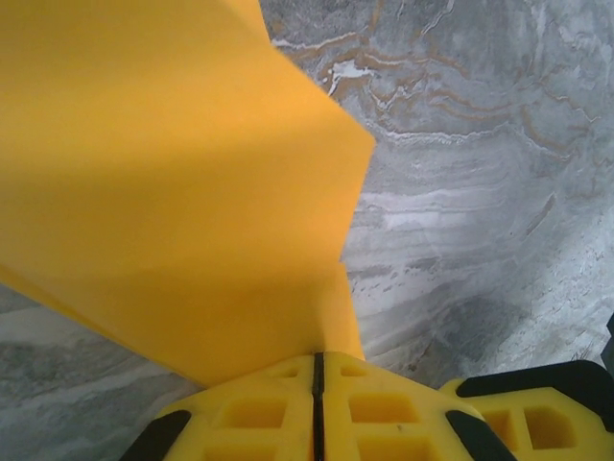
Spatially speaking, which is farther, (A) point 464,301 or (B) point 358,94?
(A) point 464,301

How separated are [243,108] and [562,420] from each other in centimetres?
10.6

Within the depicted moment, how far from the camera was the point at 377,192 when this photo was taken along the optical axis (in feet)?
0.308

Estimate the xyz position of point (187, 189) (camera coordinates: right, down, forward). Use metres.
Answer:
(-0.020, -0.007, 0.062)

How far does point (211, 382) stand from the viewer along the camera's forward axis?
76mm

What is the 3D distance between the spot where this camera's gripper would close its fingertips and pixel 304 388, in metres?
0.024

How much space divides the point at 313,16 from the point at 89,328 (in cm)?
7.0

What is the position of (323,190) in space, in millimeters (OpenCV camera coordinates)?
(3, -8, 79)

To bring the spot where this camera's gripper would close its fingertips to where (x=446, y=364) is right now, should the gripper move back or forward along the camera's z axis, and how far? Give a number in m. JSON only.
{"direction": "forward", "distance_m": 0.041}

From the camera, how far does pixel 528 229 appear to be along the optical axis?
14.9cm

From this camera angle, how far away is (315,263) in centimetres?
8.2

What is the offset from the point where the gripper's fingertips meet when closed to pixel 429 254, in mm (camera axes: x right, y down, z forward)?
(34, -28, 20)

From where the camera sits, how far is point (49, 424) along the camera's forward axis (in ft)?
0.200

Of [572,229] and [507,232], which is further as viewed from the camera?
[572,229]

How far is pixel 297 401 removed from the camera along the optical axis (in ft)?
0.215

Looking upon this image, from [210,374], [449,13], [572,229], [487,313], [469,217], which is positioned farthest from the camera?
[572,229]

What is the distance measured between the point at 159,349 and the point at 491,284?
11.9 centimetres

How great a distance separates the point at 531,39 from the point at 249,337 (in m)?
0.127

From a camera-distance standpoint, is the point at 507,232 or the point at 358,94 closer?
the point at 358,94

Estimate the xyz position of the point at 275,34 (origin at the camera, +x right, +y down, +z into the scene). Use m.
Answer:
(-0.007, -0.036, 0.069)

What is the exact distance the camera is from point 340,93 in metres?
0.081

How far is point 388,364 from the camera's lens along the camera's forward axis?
0.369ft

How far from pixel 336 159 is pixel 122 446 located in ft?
0.226

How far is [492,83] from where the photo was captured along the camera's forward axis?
0.371 feet

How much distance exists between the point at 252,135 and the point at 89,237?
0.030 meters

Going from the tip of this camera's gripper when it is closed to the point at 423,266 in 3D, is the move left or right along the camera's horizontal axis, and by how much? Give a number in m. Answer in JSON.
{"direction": "right", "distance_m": 0.032}

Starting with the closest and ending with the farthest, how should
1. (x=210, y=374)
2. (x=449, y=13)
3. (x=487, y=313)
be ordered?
(x=210, y=374) < (x=449, y=13) < (x=487, y=313)
